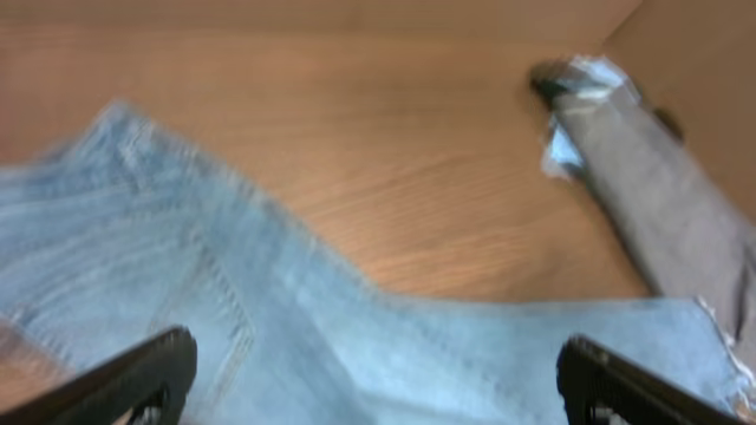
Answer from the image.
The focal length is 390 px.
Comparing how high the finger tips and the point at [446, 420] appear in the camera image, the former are higher.
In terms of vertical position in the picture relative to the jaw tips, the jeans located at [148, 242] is further up.
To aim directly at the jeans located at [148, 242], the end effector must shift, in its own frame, down.
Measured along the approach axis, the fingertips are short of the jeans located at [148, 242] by 248 mm.
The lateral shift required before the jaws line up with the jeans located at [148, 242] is 224 mm left.
